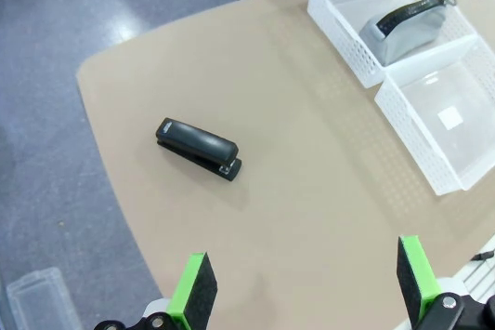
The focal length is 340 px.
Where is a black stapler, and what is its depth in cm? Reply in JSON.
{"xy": [214, 152], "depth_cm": 40.4}
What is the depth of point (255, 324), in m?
0.393
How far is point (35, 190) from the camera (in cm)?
124.3
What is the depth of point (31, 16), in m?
1.547
